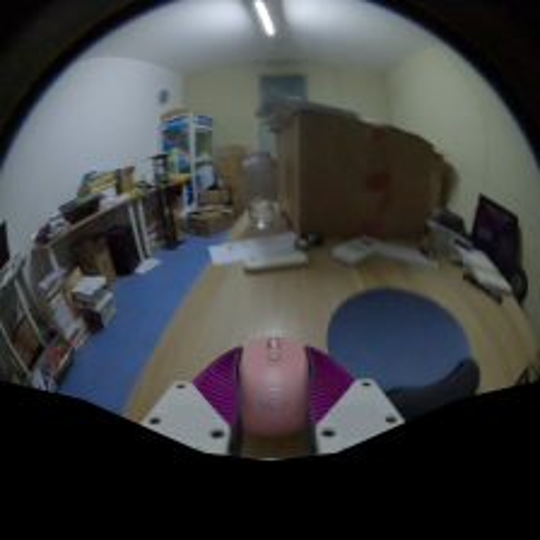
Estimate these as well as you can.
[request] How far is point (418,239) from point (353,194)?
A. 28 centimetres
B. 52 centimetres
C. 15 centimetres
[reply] A
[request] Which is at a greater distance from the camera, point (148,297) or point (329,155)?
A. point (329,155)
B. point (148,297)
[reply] B
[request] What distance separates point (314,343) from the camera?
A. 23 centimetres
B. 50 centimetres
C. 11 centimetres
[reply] A
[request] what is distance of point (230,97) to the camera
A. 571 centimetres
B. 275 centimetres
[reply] B
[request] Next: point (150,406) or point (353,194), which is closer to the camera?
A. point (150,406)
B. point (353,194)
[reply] A
